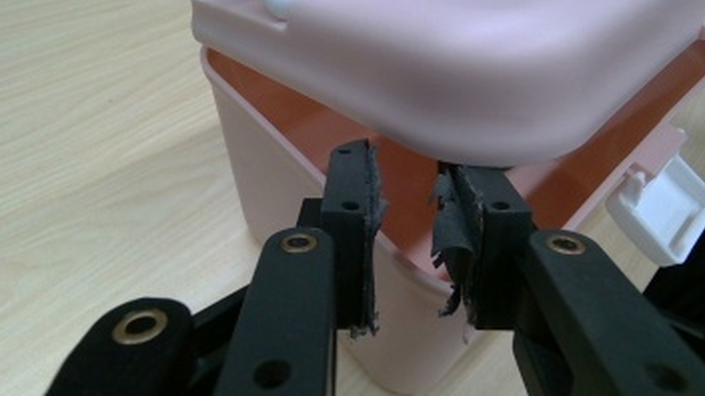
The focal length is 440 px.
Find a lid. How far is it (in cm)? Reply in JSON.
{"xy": [485, 27], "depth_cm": 8.5}
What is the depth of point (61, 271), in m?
0.241
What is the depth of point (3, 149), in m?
0.296
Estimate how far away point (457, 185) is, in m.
0.093
